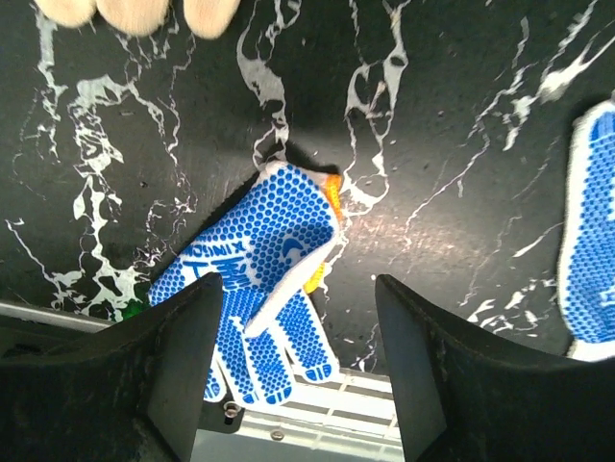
Compute the norm of the vector from the spot at pixel [253, 170] to the spot at pixel [272, 255]. Answer in cm.
4.6 cm.
Between the spot at pixel [486, 402] and the spot at pixel [115, 317], what's the distance in cm?
24.9 cm.
How far back from the lens is the spot at pixel [253, 170] in cm?
20.2 cm.
